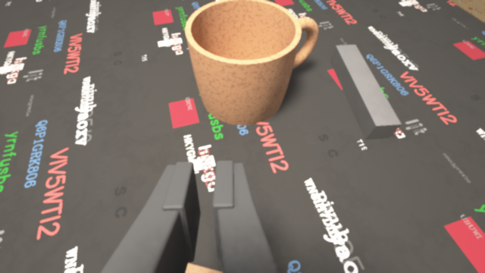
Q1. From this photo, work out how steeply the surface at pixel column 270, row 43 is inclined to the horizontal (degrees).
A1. 88°

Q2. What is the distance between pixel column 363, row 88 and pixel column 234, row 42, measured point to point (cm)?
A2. 12 centimetres

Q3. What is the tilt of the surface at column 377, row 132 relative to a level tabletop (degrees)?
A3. 90°

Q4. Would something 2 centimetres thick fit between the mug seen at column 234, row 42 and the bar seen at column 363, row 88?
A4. yes

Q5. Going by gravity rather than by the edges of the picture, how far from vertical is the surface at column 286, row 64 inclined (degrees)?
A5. 1°

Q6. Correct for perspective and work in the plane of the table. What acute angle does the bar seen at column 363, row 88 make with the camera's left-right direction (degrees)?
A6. 85°

